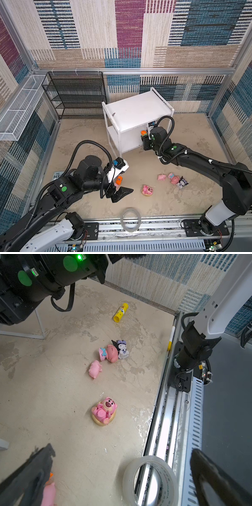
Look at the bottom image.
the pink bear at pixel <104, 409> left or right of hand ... Left
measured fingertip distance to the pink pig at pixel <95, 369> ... 0.31 meters
